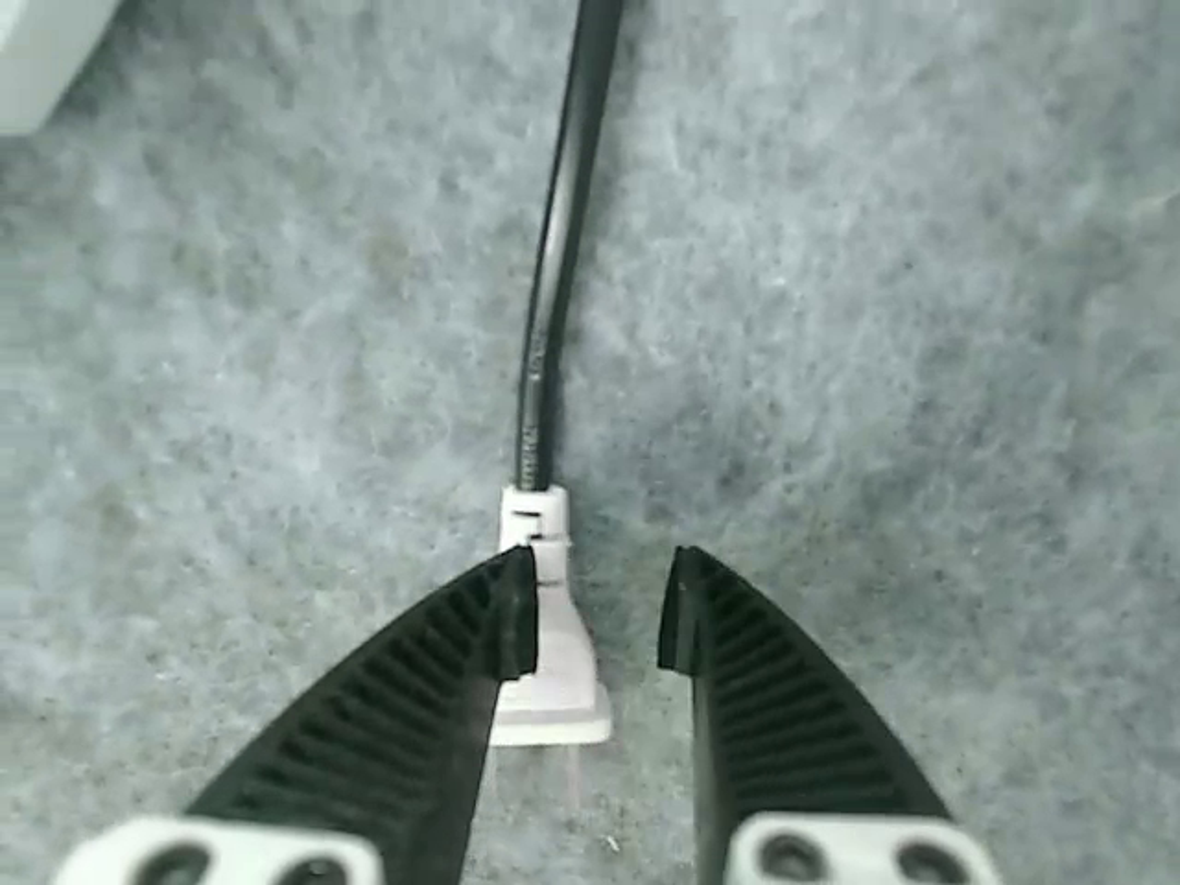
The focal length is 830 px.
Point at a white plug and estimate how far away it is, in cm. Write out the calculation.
Pixel: (559, 705)
Edge pixels: (551, 487), (551, 743)
Apparent size = 743 - 487 = 256 px
True size ~ 4.2 cm
Depth = focal length * true size / apparent size = 830 * 4.2 / 256 = 13.6 cm
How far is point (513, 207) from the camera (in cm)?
11.9
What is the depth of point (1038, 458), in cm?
13.3
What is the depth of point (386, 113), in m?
0.115
